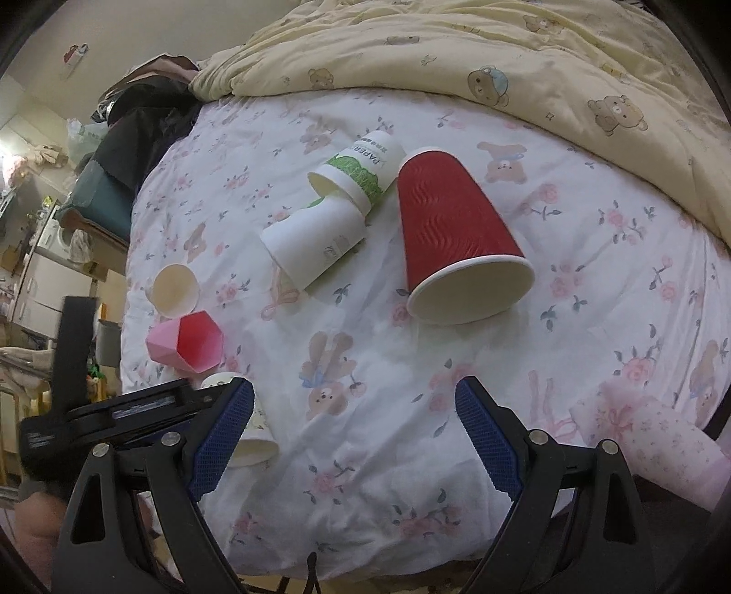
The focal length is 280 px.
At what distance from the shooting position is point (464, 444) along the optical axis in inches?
6.48

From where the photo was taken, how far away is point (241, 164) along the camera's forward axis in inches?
16.14

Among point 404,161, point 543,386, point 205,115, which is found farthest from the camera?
point 205,115

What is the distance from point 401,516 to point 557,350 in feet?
0.53

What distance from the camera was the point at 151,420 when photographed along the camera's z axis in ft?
0.36

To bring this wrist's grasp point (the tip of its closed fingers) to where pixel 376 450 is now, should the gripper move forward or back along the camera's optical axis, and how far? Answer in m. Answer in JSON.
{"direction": "forward", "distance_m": 0.058}

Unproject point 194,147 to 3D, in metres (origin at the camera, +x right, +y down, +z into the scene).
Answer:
(-0.375, -0.367, 0.508)

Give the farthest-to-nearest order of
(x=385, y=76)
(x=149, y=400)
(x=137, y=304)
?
(x=137, y=304) → (x=385, y=76) → (x=149, y=400)

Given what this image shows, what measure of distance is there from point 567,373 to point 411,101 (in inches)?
13.86

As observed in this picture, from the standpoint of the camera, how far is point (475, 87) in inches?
8.83

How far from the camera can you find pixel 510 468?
62 millimetres

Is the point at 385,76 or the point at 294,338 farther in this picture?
the point at 385,76

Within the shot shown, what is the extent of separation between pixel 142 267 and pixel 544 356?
0.58 m

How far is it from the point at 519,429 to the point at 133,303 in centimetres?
52.5

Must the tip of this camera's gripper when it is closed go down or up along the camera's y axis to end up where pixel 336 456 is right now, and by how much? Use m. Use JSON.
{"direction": "down", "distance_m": 0.083}

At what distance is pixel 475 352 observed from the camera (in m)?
0.19

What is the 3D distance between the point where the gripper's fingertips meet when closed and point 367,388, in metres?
0.09

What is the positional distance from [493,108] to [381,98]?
158mm

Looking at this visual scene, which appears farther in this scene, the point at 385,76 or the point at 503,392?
the point at 385,76

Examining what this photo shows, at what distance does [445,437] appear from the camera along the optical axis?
174mm

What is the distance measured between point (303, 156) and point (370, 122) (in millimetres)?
107

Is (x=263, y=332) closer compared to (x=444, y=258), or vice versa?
(x=444, y=258)

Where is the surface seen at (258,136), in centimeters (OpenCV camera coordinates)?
(-17.2, -30.2, 42.3)

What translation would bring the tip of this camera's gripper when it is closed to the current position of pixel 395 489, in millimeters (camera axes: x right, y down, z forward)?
(29, 96, 39)

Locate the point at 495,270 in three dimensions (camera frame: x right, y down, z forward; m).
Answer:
(0.079, -0.019, 0.142)

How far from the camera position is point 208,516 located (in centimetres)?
20.6

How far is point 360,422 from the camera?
0.660ft
